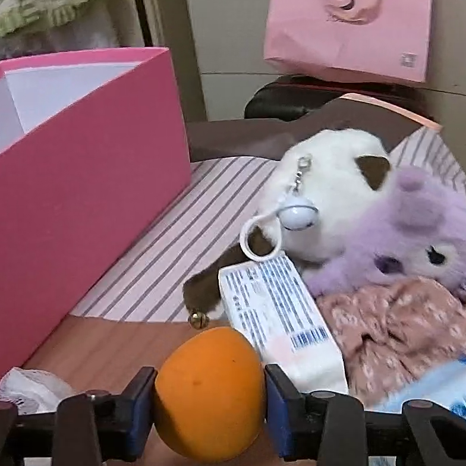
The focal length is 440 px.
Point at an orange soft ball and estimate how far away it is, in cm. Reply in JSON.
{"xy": [210, 393], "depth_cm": 12.0}
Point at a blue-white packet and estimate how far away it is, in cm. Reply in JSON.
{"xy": [458, 393], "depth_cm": 15.4}
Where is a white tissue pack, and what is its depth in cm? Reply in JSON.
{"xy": [280, 315], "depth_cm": 20.0}
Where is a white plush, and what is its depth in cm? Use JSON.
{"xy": [333, 191], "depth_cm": 21.4}
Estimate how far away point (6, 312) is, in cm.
21.0
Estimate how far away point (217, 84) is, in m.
1.018
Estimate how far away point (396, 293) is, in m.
0.182
